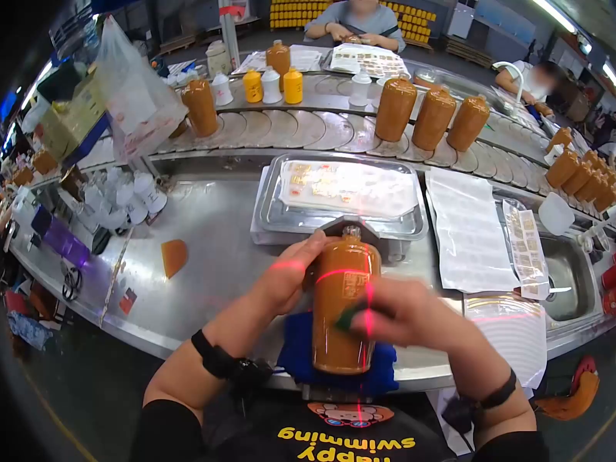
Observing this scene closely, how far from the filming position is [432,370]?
0.295m

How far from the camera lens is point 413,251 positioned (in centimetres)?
43.7

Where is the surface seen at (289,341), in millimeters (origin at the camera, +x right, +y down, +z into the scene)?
(-33, 170, 341)

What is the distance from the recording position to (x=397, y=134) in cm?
54.5

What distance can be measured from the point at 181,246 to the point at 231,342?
0.862 feet

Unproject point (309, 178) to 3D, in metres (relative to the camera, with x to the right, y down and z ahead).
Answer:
(0.003, -0.104, 0.460)

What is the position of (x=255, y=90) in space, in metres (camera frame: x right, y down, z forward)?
(-0.169, -0.418, 0.610)

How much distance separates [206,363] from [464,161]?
2.385 ft

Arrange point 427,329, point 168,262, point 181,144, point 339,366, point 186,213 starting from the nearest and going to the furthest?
point 427,329, point 339,366, point 168,262, point 186,213, point 181,144

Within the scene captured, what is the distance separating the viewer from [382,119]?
51.9cm

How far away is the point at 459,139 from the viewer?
0.532m

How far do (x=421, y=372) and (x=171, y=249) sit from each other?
511mm

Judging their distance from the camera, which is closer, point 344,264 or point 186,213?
point 344,264

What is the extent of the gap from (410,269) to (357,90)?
1.741 feet

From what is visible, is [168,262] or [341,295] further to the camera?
[168,262]

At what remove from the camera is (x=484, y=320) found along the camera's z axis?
339 millimetres

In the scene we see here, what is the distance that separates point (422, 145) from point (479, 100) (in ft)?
0.717

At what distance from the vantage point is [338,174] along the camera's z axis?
0.463m

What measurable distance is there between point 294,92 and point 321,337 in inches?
24.89

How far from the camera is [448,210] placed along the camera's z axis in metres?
0.466

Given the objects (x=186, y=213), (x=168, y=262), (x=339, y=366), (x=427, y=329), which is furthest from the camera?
(x=186, y=213)

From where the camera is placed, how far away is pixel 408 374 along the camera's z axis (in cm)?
30.3
